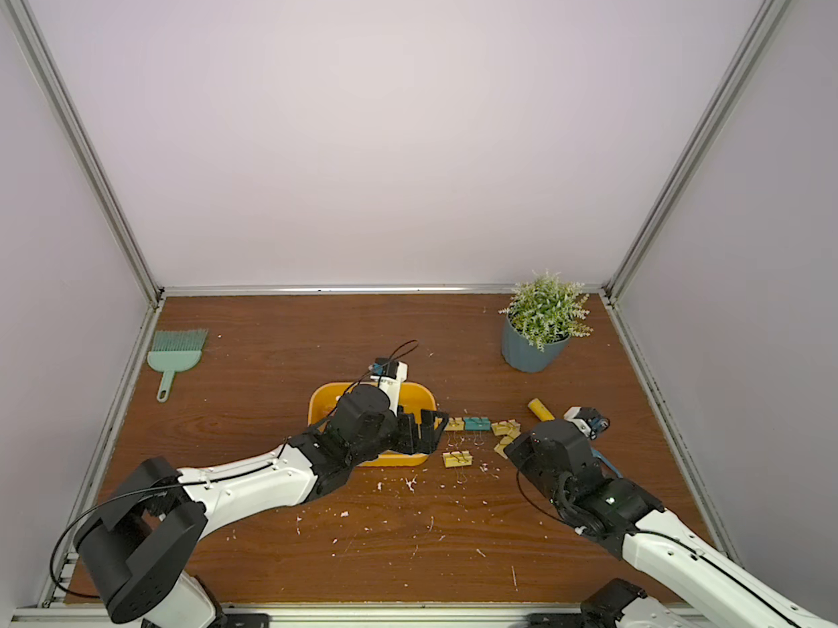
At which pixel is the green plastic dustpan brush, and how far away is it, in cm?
(173, 352), 112.2 cm
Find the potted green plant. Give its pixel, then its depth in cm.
(546, 309), 96.1 cm
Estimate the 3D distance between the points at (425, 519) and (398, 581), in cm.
11.5
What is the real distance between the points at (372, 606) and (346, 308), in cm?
66.4
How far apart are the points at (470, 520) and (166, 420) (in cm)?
64.2
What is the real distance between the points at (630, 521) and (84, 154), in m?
1.097
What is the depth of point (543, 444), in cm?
62.5
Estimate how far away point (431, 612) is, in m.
0.789
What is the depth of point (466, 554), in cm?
83.3
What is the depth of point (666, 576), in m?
0.515
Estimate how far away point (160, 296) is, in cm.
126.8
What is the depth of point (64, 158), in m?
0.951
